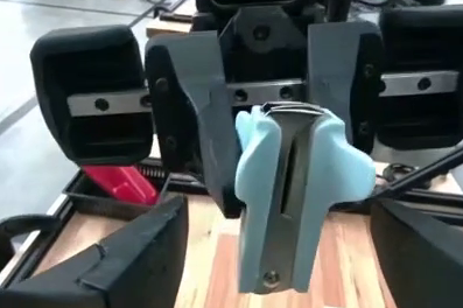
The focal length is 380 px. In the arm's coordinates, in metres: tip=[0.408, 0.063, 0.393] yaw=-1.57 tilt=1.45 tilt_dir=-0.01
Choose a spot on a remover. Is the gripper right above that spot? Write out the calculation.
Remover: pixel (286, 176)
Where the gripper would land: (282, 221)
Offset right in the image ≈ -0.002 m
Offset up in the image ≈ -0.007 m (measured parallel to the ground, though from here the point appears above the landing spot)
Image right, in the arm's axes = (cos(yaw), sin(yaw)) = (cos(-1.57), sin(-1.57)) = (0.001, -1.000)
Image up, in the arm's axes = (-sin(yaw), cos(yaw)) = (1.000, 0.001)
Move = offset right × image right + offset up × image up = -0.002 × (0.001, -1.000) + (-0.007) × (1.000, 0.001) = (-0.007, 0.002) m
Goal = tip + move = (0.408, 0.063) + (-0.007, 0.002) = (0.401, 0.065) m
Distance to move = √((-0.007)² + 0.002²) = 0.007 m
Lined up (within 0.02 m)? 0.007 < 0.02, so yes
